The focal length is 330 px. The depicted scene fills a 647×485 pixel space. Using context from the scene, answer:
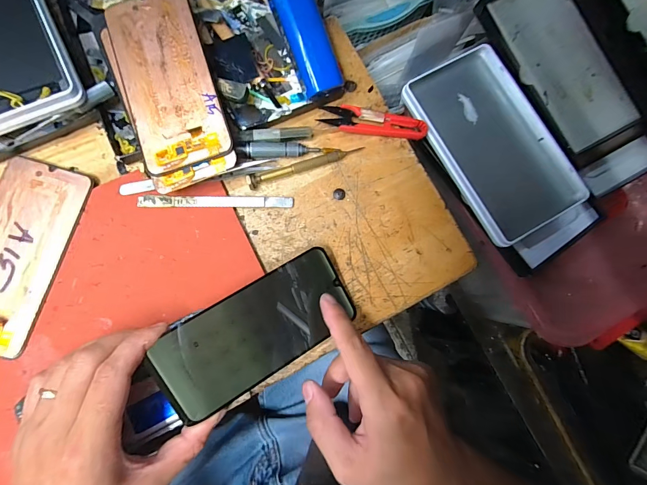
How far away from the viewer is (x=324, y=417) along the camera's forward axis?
0.227 m

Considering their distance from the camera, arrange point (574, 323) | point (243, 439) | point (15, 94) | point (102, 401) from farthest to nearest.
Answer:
point (243, 439) > point (574, 323) > point (15, 94) > point (102, 401)

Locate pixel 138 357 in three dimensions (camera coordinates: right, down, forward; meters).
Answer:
(-0.121, 0.075, 0.213)

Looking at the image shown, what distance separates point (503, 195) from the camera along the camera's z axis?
29.7 cm

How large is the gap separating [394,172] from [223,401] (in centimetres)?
23.7

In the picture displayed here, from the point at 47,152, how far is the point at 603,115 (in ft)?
1.660

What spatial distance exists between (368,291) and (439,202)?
4.10 inches

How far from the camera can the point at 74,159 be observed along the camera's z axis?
0.920 ft

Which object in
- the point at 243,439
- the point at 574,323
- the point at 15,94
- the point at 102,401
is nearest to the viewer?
the point at 102,401

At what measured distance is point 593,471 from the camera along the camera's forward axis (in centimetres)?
36.1

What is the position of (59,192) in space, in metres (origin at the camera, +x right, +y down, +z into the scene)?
(-0.219, -0.041, 0.270)

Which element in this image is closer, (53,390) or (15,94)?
(53,390)

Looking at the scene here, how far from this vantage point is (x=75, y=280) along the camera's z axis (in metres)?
0.262

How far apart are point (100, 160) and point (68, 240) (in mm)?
73

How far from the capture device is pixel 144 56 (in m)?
0.264

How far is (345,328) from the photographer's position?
230mm

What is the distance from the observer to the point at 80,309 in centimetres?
25.8

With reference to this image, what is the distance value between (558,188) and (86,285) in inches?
16.21

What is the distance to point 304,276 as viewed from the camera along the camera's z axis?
0.263m

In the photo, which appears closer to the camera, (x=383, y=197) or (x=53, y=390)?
(x=53, y=390)

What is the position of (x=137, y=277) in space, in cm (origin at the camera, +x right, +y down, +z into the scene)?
(-15.2, 2.9, 26.5)

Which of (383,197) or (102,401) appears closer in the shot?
(102,401)

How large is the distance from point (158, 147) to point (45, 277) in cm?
13.8
